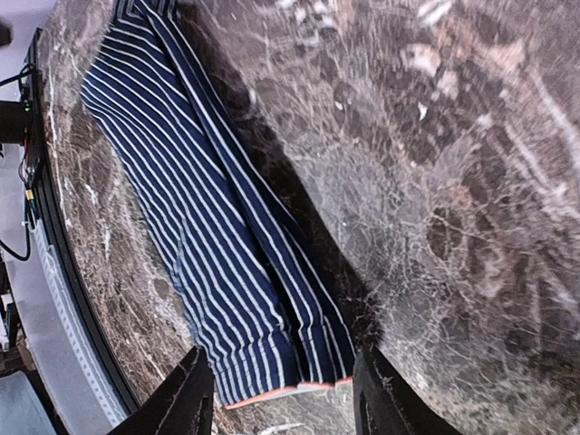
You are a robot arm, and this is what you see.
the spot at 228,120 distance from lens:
14.8 cm
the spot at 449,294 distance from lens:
10.8 cm
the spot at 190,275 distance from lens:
14.9 cm
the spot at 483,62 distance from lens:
9.2 cm
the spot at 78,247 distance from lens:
26.9 cm
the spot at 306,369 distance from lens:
11.4 cm
